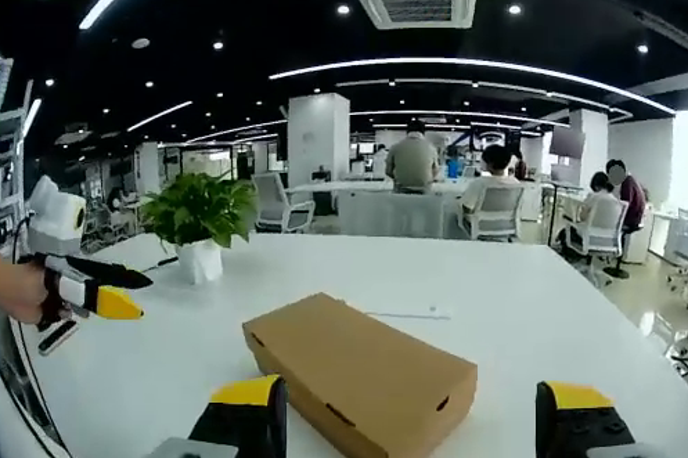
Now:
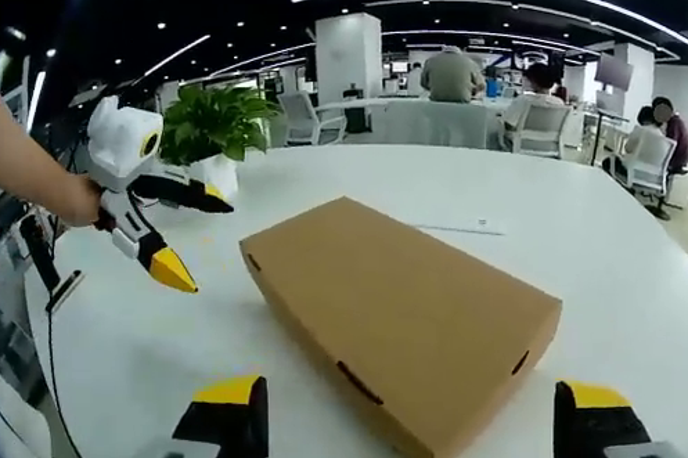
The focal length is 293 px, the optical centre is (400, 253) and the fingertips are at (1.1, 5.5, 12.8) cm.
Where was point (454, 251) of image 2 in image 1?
[402, 334]
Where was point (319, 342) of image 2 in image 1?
[312, 392]
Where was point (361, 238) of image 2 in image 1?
[337, 326]
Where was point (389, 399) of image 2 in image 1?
[358, 423]
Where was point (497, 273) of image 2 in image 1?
[431, 348]
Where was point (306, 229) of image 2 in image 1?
[295, 316]
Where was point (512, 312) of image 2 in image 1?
[439, 372]
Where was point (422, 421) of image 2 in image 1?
[378, 436]
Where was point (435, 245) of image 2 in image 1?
[389, 331]
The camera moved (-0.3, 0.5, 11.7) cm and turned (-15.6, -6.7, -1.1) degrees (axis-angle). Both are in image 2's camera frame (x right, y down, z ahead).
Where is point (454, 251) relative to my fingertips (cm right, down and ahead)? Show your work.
Match in image 1: (402, 334)
Lens distortion: small
With the camera's turn undone = (402, 334) rotated by (15.6, 6.7, 1.1) degrees = (435, 253)
Disparity in x = 435 - 454 = -19 px
Pixels from centre = 435 - 400 = 35 px
Depth = (focal length * move right - pixels from centre * move ahead) / disparity = (293 * (-0.3) - 35 * 11.7) / (-19) = (-87.9 - 409.5) / (-19) = -497.4 / (-19) = 26.2 cm
Right of the camera = (x - centre x) * depth / focal length = (454 - 400) * 26.2 / 293 = 4.8 cm
Down from the camera = (y - centre y) * depth / focal length = (251 - 253) * 26.2 / 293 = -0.2 cm
From the fingertips = (right, down, depth) - fingertips = (4.8, -0.2, 26.2) - (1.1, 5.5, 12.8) = (3.7, -5.7, 13.4) cm
Would the fingertips close on that exact spot? no
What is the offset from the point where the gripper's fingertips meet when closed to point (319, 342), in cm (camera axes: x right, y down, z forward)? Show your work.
Match in image 1: (312, 392)
Lens distortion: too large to triangulate
Depth ≈ 18.4 cm
Right of the camera ≈ -5.4 cm
Down from the camera ≈ 6.0 cm
From the fingertips = (right, down, depth) - fingertips = (-5.4, 6.0, 18.4) - (1.1, 5.5, 12.8) = (-6.5, 0.5, 5.6) cm
Would the fingertips close on that exact spot? no
